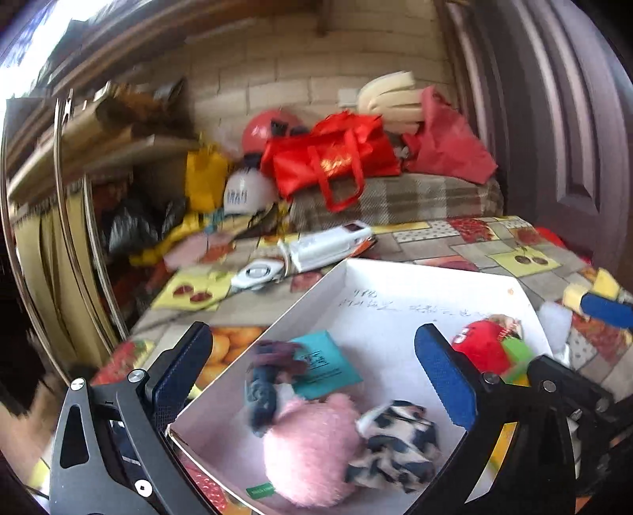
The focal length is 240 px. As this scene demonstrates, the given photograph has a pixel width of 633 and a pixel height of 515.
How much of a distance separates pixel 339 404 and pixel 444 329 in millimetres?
165

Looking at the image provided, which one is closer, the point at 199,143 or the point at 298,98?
the point at 199,143

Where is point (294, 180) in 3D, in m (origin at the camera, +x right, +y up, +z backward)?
(-0.051, 0.224, -0.666)

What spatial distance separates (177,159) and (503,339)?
1.170 metres

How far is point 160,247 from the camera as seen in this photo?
78.4 cm

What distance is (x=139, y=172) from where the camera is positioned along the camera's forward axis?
0.854 m

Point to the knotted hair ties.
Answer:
(268,376)

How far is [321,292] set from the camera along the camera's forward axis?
0.938 feet

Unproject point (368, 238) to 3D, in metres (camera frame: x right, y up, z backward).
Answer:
(0.100, 0.037, -0.429)

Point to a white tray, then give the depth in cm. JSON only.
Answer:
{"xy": [415, 272], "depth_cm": 29.8}

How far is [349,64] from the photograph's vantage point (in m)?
0.810

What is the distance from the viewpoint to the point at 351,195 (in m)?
0.673

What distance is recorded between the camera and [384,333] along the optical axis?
242mm

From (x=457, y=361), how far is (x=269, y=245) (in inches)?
19.69

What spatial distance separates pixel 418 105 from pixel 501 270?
0.618m

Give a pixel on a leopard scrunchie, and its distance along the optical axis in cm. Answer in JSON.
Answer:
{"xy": [395, 448], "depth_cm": 8.5}

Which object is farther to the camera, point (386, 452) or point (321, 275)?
point (321, 275)

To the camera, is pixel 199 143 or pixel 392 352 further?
pixel 199 143

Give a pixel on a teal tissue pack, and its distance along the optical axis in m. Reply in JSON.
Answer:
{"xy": [322, 364], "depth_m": 0.174}

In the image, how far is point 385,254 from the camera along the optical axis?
0.451m

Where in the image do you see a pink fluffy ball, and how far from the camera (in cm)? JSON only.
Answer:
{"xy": [311, 451], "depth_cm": 9.7}

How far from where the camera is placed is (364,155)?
62.6cm
